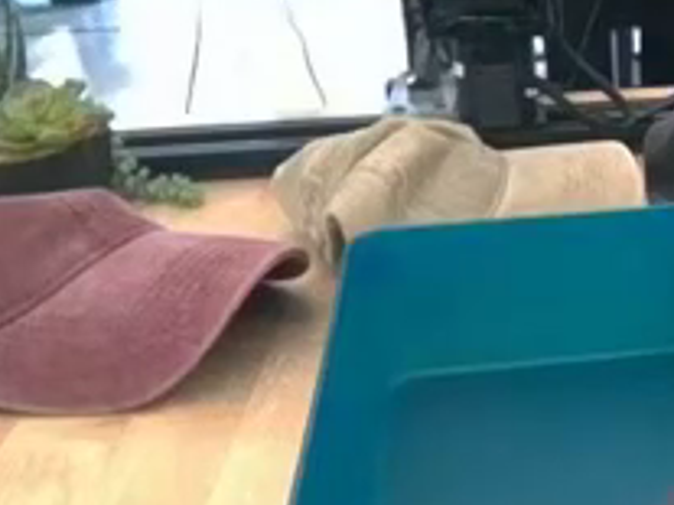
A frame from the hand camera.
| the spot at (x=496, y=493) distance from viewpoint | 15 in |
| camera proximity the spot at (x=532, y=272) vs the spot at (x=503, y=184) | the spot at (x=532, y=272) |
| farther from viewpoint the spot at (x=620, y=447) vs the spot at (x=646, y=14) | the spot at (x=646, y=14) |
| the spot at (x=408, y=79) camera depth | 32 in |
